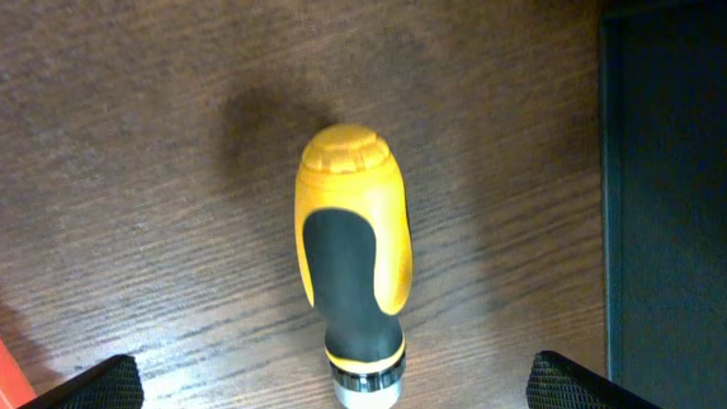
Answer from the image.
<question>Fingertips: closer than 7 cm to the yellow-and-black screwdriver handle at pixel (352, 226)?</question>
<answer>yep</answer>
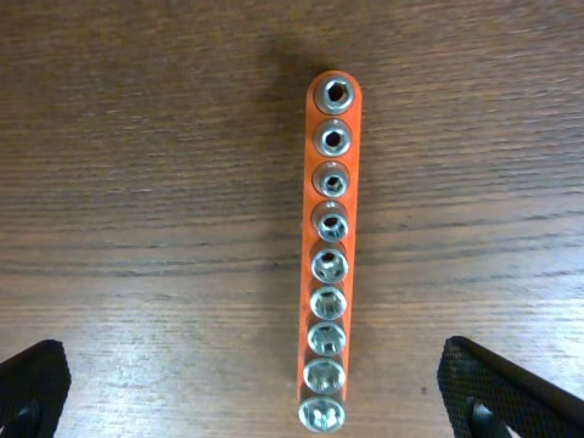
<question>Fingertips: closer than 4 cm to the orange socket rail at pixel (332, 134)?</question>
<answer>nope</answer>
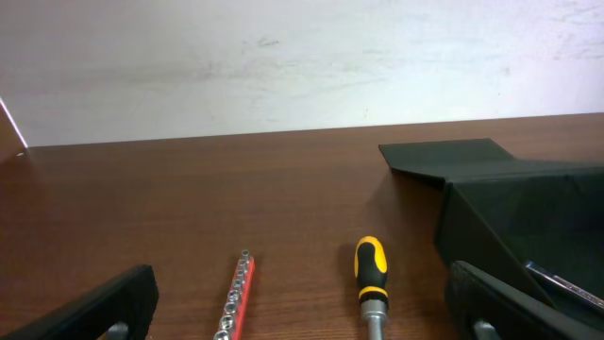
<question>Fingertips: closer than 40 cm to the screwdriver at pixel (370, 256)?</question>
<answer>yep</answer>
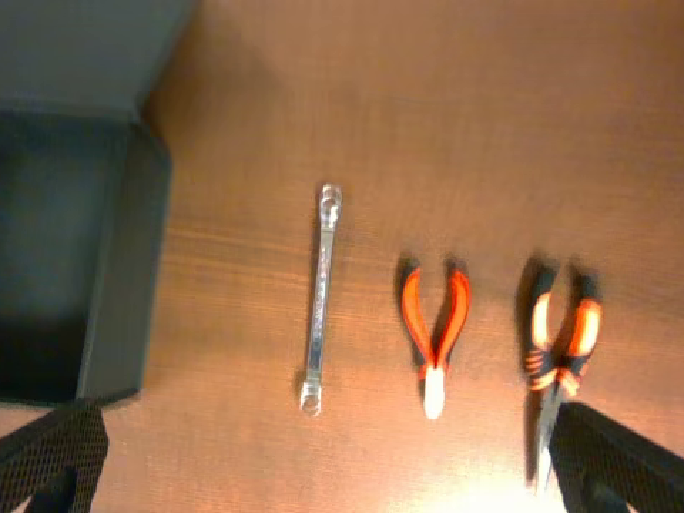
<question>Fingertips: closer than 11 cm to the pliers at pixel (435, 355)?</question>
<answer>nope</answer>
